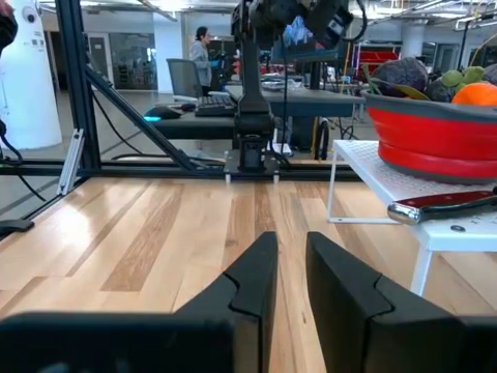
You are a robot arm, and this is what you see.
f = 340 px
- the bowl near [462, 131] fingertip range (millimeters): 254
